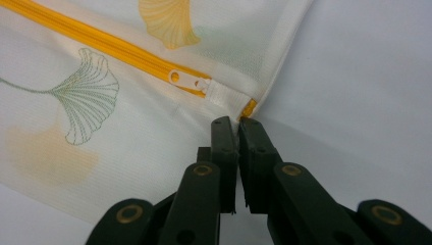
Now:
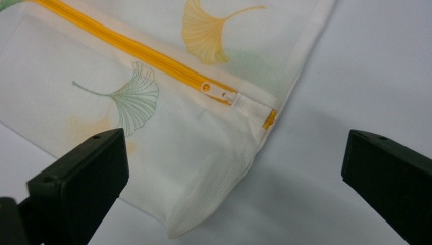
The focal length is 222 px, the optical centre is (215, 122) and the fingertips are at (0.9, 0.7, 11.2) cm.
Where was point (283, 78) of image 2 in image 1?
[266, 58]
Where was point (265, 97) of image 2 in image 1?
[244, 83]
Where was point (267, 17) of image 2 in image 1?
out of view
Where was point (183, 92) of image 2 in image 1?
[147, 84]
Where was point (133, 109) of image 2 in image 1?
[85, 107]
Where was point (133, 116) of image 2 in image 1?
[86, 116]
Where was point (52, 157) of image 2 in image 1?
out of view
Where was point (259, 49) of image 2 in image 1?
[236, 25]
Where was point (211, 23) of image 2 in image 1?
out of view
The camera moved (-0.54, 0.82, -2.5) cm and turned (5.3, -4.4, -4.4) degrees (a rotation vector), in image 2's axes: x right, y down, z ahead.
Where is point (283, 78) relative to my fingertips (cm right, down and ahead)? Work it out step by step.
Same point in image 1: (266, 58)
Lens distortion: small
Without the rotation = (266, 58) rotated by (-5.3, 4.4, 4.4) degrees = (287, 83)
Shift in y = 83 - 78 = 5 px, too small to triangulate
Depth ≈ 15.1 cm
Right of the camera = (x - centre x) * depth / focal length = (283 - 215) * 15.1 / 222 = 4.6 cm
Down from the camera = (y - centre y) * depth / focal length = (78 - 122) * 15.1 / 222 = -3.0 cm
Offset = (right, down, depth) - fingertips = (4.6, -3.0, 15.1) - (0.9, 0.7, 11.2) = (3.7, -3.7, 3.9) cm
Would the fingertips close on that exact spot? no
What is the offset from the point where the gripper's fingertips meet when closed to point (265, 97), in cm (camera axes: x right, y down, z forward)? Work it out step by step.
Same point in image 1: (244, 83)
Lens distortion: small, but the shift is too small to rely on once the turn is undone
Depth ≈ 14.8 cm
Right of the camera = (x - centre x) * depth / focal length = (265 - 215) * 14.8 / 222 = 3.3 cm
Down from the camera = (y - centre y) * depth / focal length = (97 - 122) * 14.8 / 222 = -1.7 cm
Offset = (right, down, depth) - fingertips = (3.3, -1.7, 14.8) - (0.9, 0.7, 11.2) = (2.4, -2.4, 3.6) cm
Would the fingertips close on that exact spot? no
